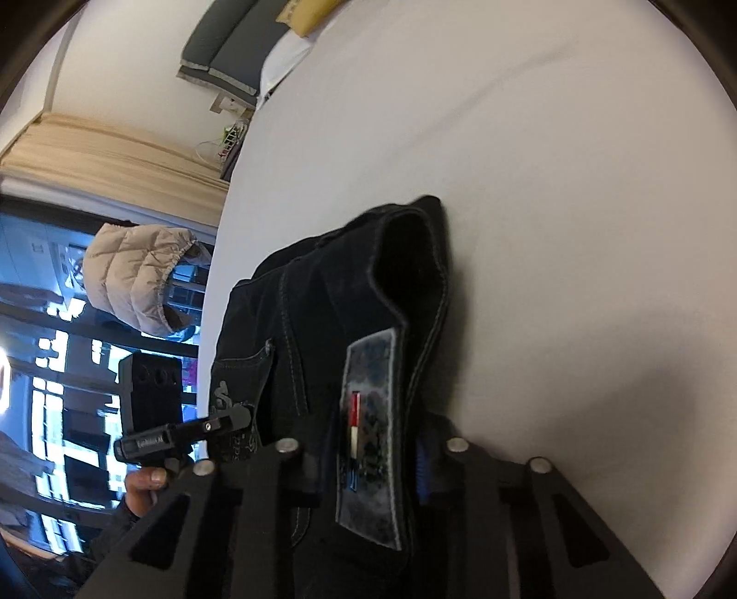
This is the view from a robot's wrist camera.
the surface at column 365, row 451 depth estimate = 89 millimeters.
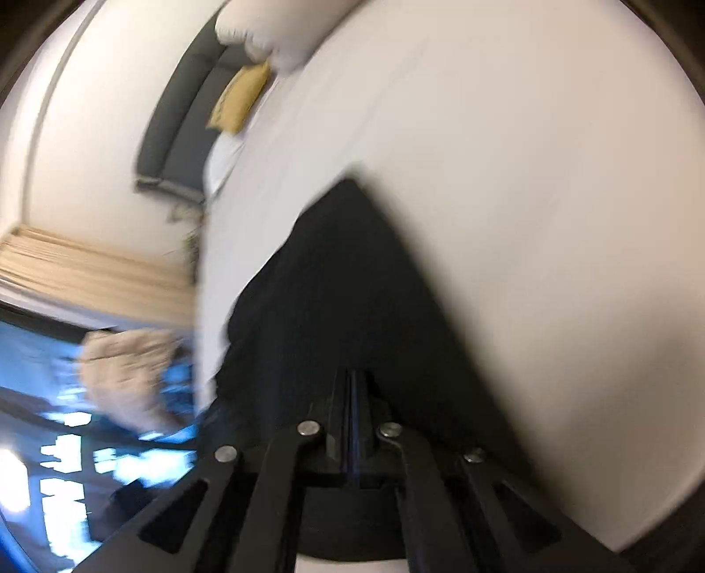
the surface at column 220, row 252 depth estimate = 561 millimeters.
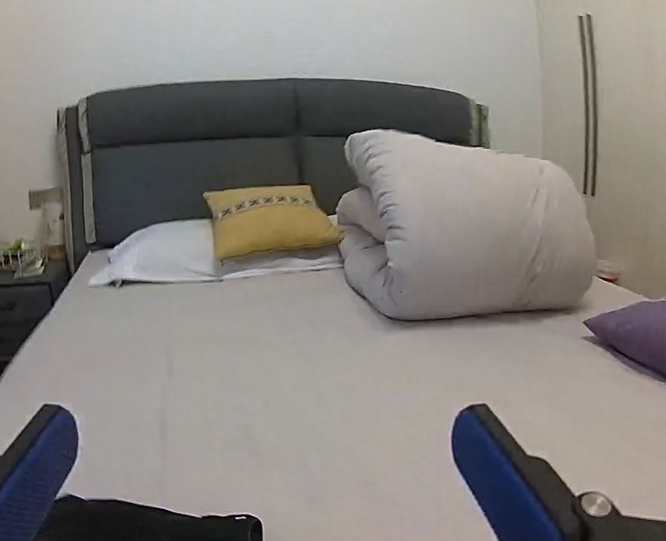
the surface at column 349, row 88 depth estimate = 1795 millimeters.
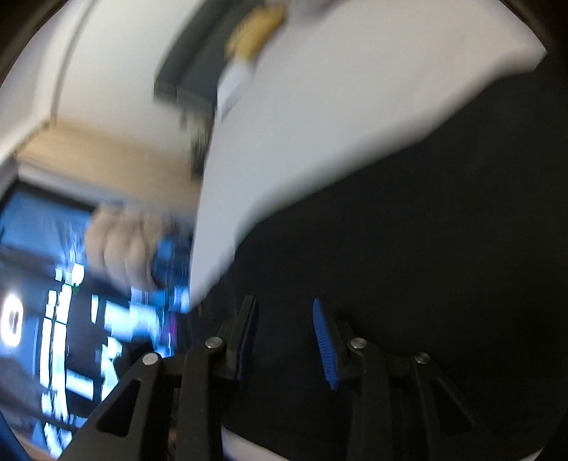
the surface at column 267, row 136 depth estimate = 400 millimeters.
